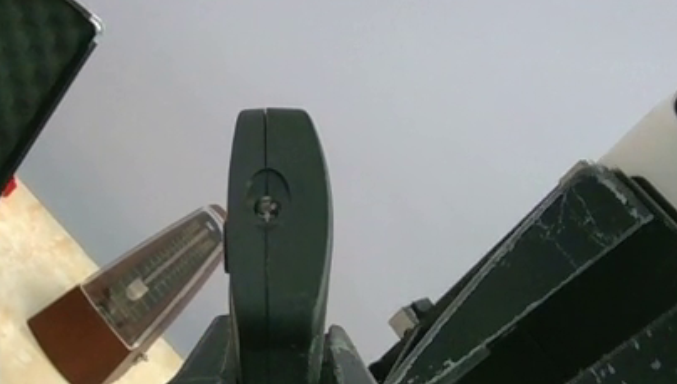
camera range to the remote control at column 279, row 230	98 millimeters
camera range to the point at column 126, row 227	877 millimeters
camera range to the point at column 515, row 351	196 millimeters
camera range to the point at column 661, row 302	190 millimeters
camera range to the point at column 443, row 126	818 millimeters
